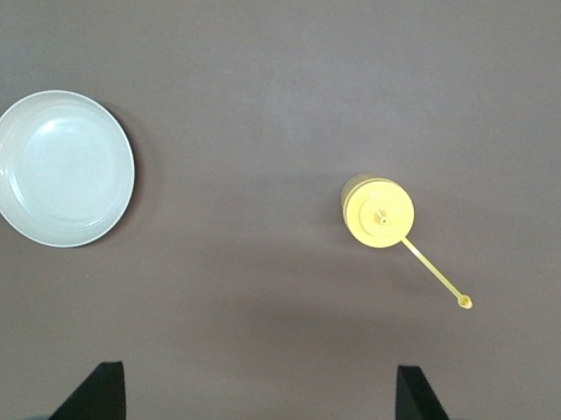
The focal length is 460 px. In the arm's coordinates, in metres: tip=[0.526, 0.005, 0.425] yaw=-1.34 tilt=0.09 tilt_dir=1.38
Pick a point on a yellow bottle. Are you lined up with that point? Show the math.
Yellow bottle: pixel (378, 214)
Spot straight below the gripper: (312, 228)
Offset right in the picture: about 0.066 m
Offset up in the picture: about 0.033 m
Picture right, in the arm's axes = (cos(yaw), sin(yaw)) = (cos(-1.34), sin(-1.34)) = (0.229, -0.973)
Picture up, in the arm's axes = (-sin(yaw), cos(yaw)) = (0.973, 0.229)
Move = offset right * picture right + offset up * picture up = 0.066 * (0.229, -0.973) + 0.033 * (0.973, 0.229) = (0.047, -0.057) m
New position = tip + move = (0.526, 0.005) + (0.047, -0.057) = (0.573, -0.052) m
Distance to move = sqrt(0.047^2 + (-0.057)^2) = 0.074 m
Lined up (within 0.02 m)? 0.074 >= 0.02, so no
